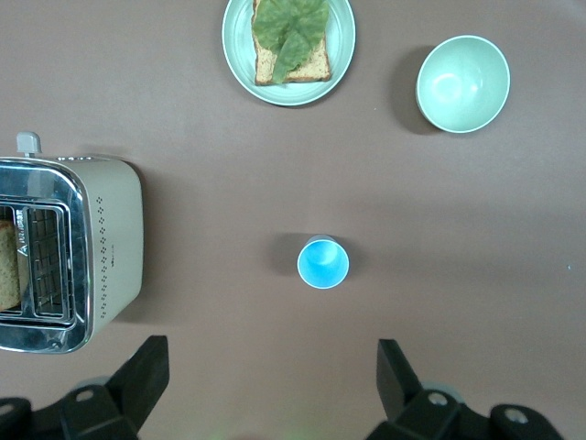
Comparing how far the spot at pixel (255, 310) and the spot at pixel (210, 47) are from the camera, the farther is the spot at pixel (255, 310).
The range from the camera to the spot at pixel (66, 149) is 58.2 cm.
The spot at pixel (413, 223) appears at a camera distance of 60.7 cm.
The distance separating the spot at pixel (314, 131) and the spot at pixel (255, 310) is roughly 32.8 cm.
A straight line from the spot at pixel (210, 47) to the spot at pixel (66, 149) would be 29.1 cm long.
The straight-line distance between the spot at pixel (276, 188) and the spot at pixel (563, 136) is 48.2 cm.
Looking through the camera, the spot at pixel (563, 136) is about 57.9 cm away.
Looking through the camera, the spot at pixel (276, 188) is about 59.5 cm away.
